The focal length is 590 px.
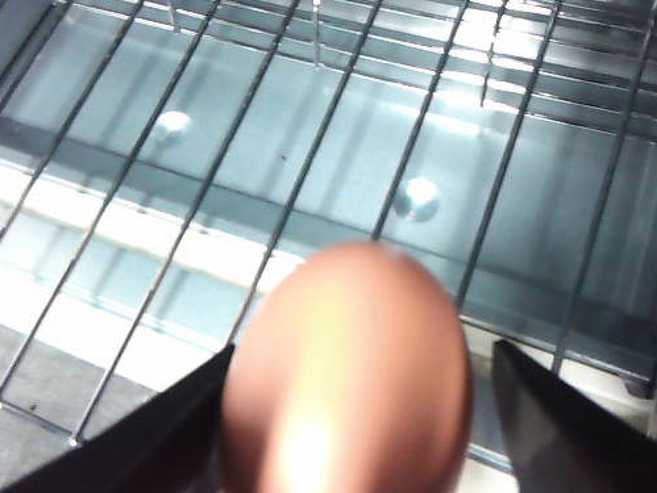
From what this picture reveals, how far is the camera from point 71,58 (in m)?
0.262

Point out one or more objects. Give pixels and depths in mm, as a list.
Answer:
- rack [333,107]: 213 mm

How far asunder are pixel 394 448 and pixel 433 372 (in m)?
0.014

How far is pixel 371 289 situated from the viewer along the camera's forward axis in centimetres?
10.4

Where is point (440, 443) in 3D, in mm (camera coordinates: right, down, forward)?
(18, 31, 94)

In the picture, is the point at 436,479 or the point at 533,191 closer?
the point at 436,479

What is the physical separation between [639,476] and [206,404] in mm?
65

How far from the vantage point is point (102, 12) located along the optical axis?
0.270 m

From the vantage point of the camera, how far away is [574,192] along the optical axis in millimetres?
202

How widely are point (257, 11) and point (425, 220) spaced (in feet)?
0.402

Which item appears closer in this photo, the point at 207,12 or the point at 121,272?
the point at 121,272

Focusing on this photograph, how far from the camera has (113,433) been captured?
8.9 cm

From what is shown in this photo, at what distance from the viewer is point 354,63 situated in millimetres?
219

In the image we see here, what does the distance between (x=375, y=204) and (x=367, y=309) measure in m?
0.117

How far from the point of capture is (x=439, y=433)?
3.70 inches

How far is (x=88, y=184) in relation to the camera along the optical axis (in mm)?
215

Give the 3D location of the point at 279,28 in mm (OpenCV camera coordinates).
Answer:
(-19, -87, 235)

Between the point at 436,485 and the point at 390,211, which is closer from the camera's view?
the point at 436,485
